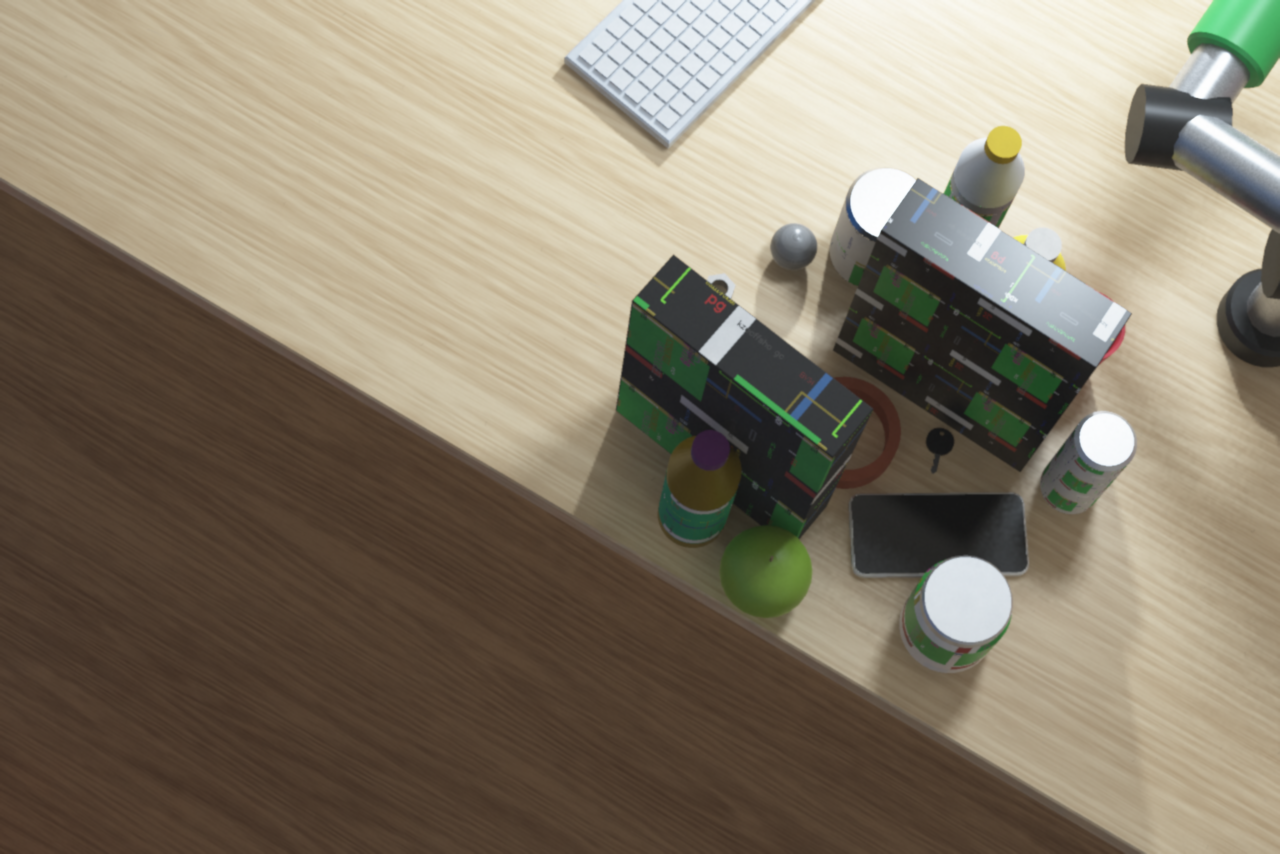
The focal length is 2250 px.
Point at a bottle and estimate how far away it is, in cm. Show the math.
Pixel: (989, 175)
Endpoints: (961, 155), (1020, 185)
Span in the image = sqrt((1020 - 961)^2 + (185 - 155)^2) = 66 px
True span: about 5.7 cm
Distance = focal length * true span / span in the image = 2250 * 5.7 / 66 = 194.3 cm
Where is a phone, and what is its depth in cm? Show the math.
Pixel: (935, 532)
Endpoints: (850, 535), (1026, 534)
Span in the image = sqrt((1026 - 850)^2 + (535 - 534)^2) = 176 px
True span: about 15.5 cm
Distance = focal length * true span / span in the image = 2250 * 15.5 / 176 = 198.2 cm
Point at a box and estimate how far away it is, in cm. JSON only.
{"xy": [737, 396], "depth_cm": 175.4}
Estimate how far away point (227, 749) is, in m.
2.705
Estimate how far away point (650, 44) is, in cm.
209.5
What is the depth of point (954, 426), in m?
2.003
